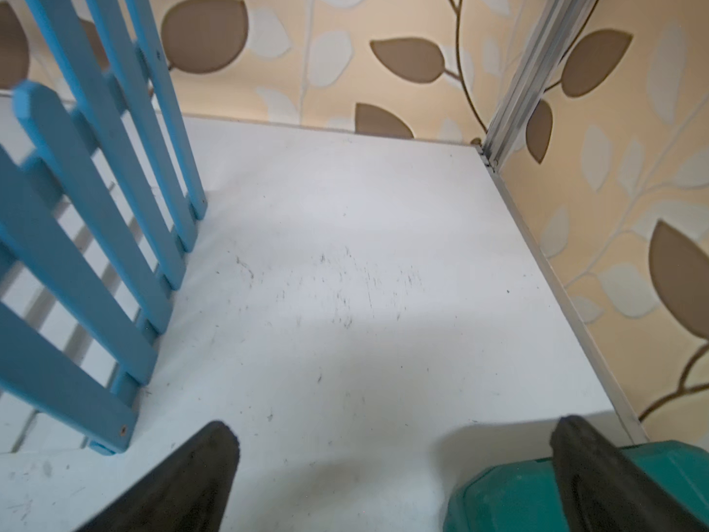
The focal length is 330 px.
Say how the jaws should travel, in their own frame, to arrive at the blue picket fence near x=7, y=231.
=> 0.139 metres left, then 0.042 metres up, then 0.045 metres forward
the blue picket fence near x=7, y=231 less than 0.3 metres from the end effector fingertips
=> yes
